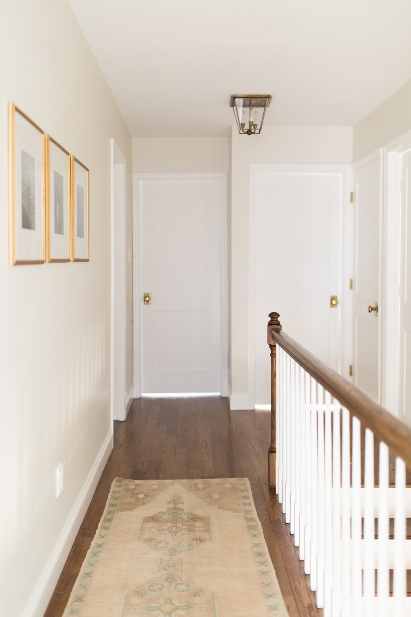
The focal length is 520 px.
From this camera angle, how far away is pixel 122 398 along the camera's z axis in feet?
14.0

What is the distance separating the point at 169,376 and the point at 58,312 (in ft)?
9.81

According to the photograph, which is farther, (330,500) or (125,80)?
(125,80)

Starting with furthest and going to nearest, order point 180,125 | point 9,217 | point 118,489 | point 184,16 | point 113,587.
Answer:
point 180,125
point 118,489
point 184,16
point 113,587
point 9,217

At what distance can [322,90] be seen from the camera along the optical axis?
11.5 ft

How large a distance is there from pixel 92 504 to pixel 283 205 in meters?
2.93

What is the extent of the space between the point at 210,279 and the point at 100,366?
207 centimetres

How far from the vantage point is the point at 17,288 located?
5.31ft

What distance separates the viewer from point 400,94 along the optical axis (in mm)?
3470

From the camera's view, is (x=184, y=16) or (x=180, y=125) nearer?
(x=184, y=16)

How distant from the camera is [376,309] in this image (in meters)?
4.00

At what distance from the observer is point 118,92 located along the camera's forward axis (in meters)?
3.52

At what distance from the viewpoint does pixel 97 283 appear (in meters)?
3.03

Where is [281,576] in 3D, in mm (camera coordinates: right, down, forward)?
(305, 1081, 2106)

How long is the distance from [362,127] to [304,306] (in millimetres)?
1549

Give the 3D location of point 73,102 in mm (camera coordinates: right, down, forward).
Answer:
(-611, -951, 2414)

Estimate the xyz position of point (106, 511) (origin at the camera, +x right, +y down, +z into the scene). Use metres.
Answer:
(-0.50, 1.03, 2.64)

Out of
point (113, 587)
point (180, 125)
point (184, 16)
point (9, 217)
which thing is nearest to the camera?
point (9, 217)

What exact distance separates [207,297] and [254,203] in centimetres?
104

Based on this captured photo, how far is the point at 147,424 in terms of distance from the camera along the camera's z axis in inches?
164

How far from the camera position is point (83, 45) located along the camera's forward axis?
2613 mm

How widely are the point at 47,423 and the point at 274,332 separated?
49.9 inches

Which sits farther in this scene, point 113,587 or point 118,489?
point 118,489
